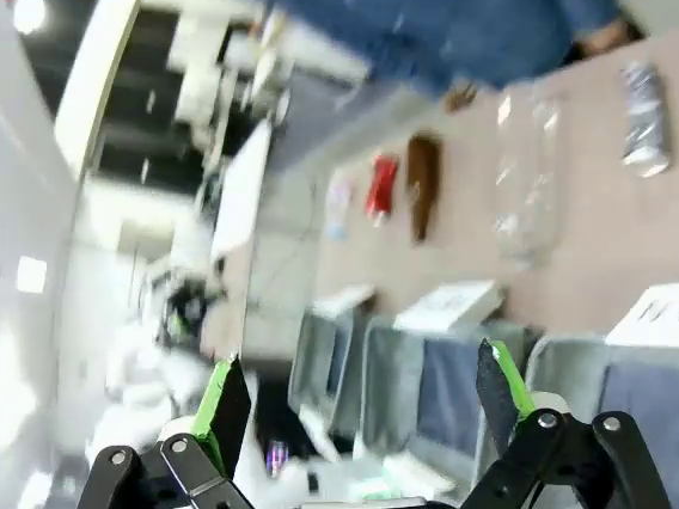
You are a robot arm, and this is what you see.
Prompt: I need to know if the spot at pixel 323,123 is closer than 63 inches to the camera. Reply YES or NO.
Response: NO

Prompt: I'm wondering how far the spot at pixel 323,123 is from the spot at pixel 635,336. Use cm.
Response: 394.5 centimetres

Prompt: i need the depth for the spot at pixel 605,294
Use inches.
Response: 16.8 inches

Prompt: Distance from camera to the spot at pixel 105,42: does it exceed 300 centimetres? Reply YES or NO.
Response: YES

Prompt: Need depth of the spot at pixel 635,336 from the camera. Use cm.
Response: 29.9 centimetres

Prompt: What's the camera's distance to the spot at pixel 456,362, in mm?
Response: 629 millimetres

